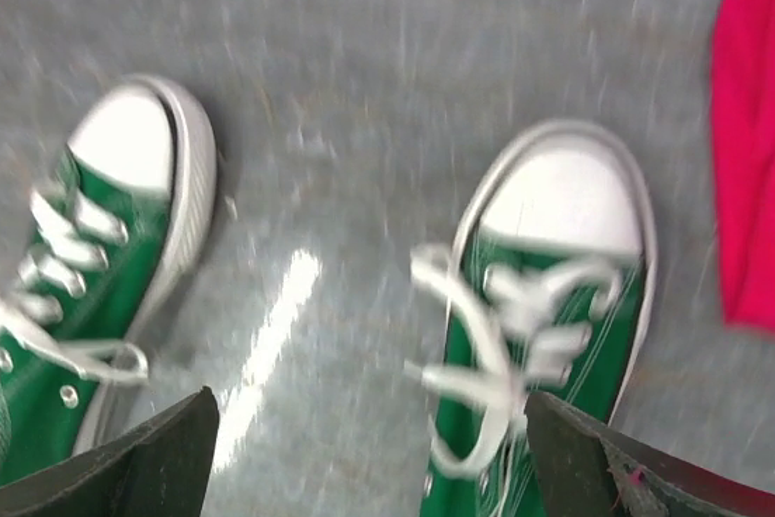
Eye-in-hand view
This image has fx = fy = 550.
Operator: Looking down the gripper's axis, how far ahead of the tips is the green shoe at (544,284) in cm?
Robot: 8.4
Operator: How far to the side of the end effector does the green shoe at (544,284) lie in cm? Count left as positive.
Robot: -7.3
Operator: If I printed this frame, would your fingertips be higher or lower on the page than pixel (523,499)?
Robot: higher
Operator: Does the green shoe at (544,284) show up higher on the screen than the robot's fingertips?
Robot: yes
